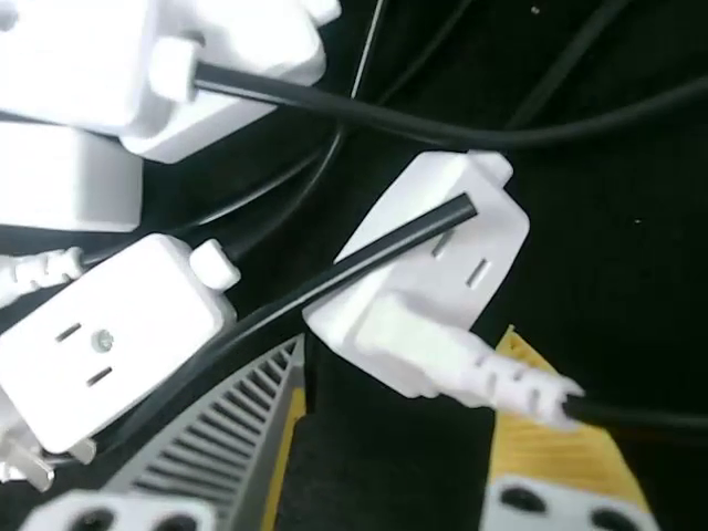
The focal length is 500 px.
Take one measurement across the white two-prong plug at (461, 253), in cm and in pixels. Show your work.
Physical size ~ 5.4 cm
Edges: (433, 395), (482, 153)
Size in the image = sqrt((482 - 433)**2 + (395 - 153)**2) = 247 px
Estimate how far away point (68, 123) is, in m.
0.109
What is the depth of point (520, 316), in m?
0.131
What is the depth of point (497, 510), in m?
0.069
